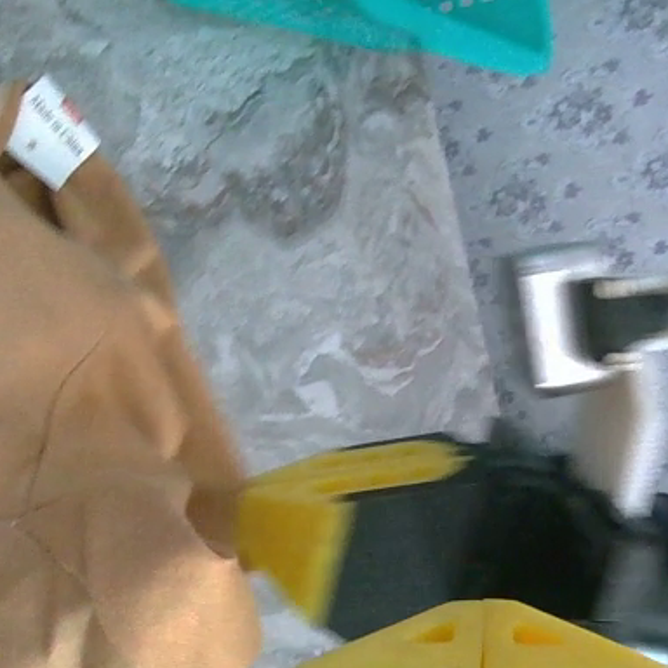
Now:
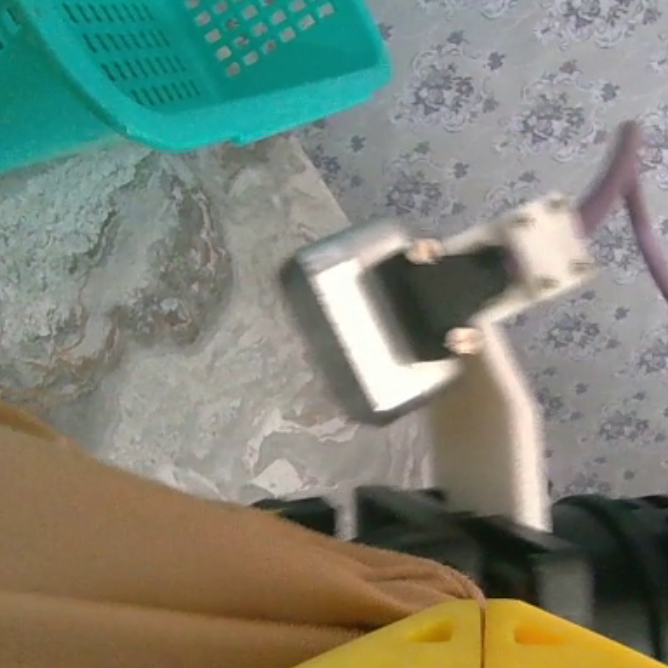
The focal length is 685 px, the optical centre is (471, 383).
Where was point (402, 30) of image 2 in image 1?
[565, 41]
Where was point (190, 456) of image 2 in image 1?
[250, 338]
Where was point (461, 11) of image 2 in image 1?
[624, 43]
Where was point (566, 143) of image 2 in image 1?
out of view
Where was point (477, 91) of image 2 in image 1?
[614, 121]
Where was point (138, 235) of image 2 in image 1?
[274, 121]
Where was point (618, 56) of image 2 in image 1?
out of view
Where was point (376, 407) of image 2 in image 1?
moved
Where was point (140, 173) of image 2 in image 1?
[294, 68]
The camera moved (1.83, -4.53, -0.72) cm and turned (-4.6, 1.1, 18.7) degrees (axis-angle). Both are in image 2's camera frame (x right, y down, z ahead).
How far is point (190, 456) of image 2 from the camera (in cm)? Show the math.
Match in image 1: (250, 338)
Lens distortion: small
Without the rotation = (250, 338) rotated by (4.6, -1.1, -18.7) degrees = (223, 359)
Parallax in y = 359 - 456 = -97 px
Pixels from centre = 359 - 383 = -24 px
Depth = (focal length * move down - pixels from centre * move ahead) / parallax = (685 * (-4.53) - (-24) * (-0.72)) / (-97) = (-3103.05 - 17.28) / (-97) = -3120.33 / (-97) = 32.2 cm
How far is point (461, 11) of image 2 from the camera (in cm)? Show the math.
Match in image 1: (624, 43)
Lens distortion: small
Without the rotation = (624, 43) rotated by (4.6, -1.1, -18.7) degrees = (486, -58)
Parallax in y = -58 - 11 = -69 px
Pixels from centre = -58 - 383 = -441 px
Depth = (focal length * move down - pixels from centre * move ahead) / parallax = (685 * (-4.53) - (-441) * (-0.72)) / (-69) = (-3103.05 - 317.52) / (-69) = -3420.57 / (-69) = 49.6 cm
